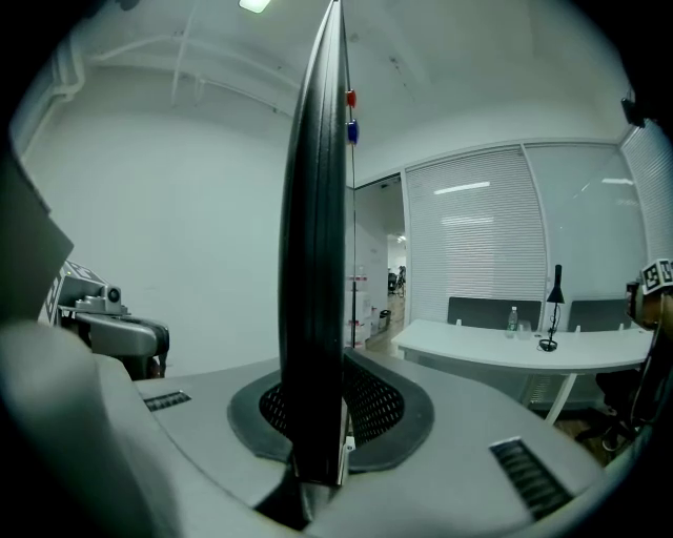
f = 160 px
Is it the point at (424, 355) or the point at (450, 185) that's closer to the camera? Answer: the point at (424, 355)
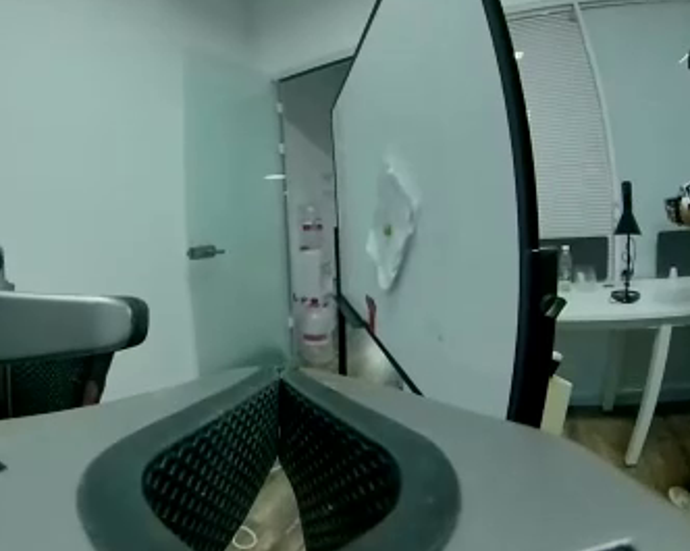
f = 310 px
Is it the point at (479, 82) or the point at (348, 464) that's closer to the camera? Answer: the point at (348, 464)
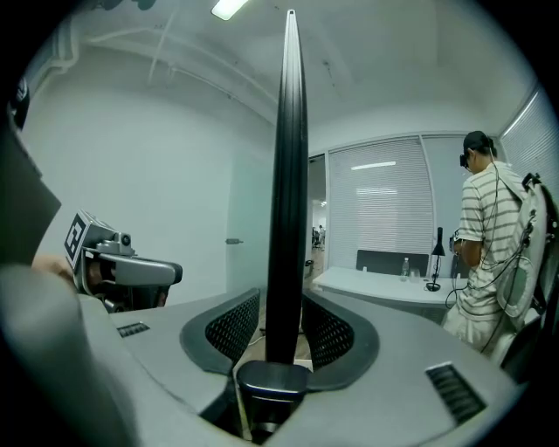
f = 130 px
Is it the point at (254, 248) or the point at (211, 212) that's closer to the camera? Answer: the point at (211, 212)
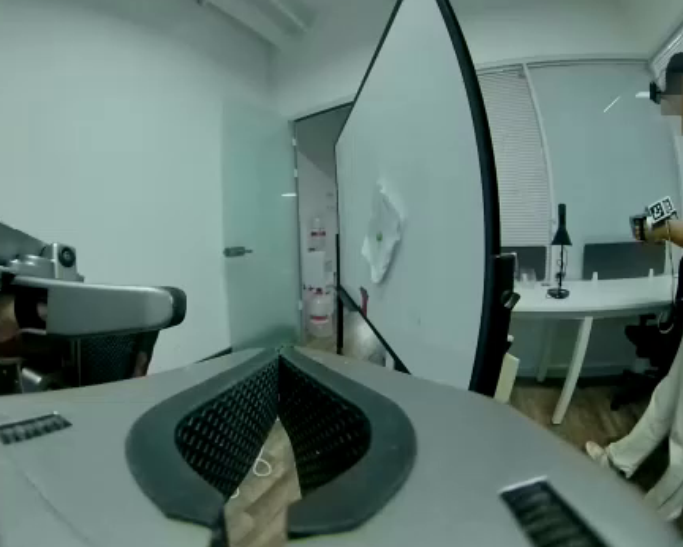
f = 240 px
Is it the point at (490, 211) or the point at (375, 114) that's closer to the camera? Answer: the point at (490, 211)
